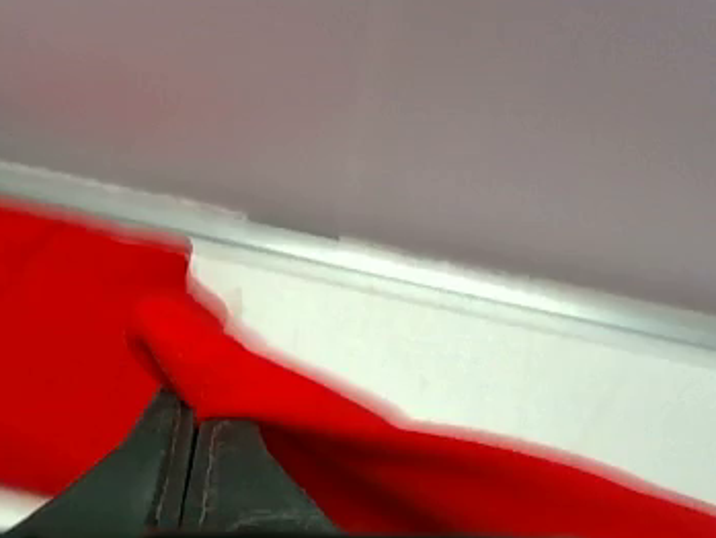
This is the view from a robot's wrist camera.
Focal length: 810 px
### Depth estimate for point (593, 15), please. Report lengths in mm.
431 millimeters

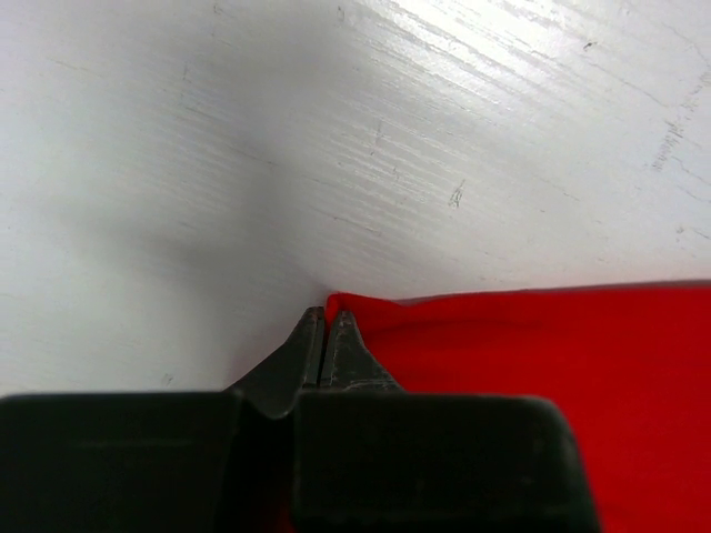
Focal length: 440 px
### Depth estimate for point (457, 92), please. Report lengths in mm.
121 millimeters

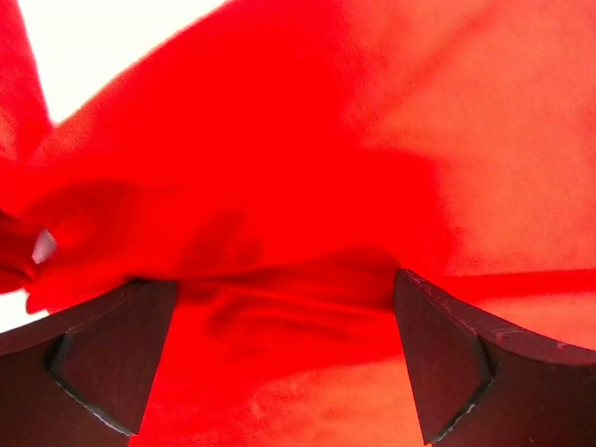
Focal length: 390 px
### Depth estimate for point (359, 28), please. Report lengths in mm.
120 millimeters

